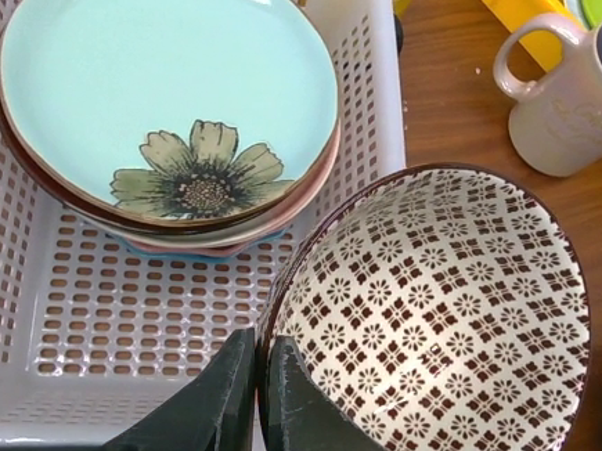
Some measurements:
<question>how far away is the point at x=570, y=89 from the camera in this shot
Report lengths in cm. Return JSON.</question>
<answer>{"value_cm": 42.4}</answer>
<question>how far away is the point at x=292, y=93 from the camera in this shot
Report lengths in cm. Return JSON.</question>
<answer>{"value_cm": 34.7}</answer>
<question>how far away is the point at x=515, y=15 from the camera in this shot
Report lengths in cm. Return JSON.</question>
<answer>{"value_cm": 53.3}</answer>
